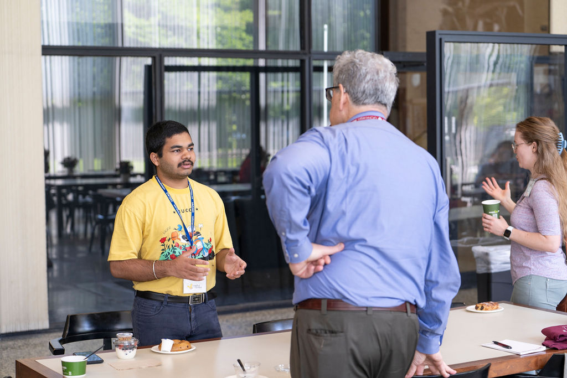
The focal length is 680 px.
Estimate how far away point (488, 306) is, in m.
3.76
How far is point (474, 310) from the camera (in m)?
3.77
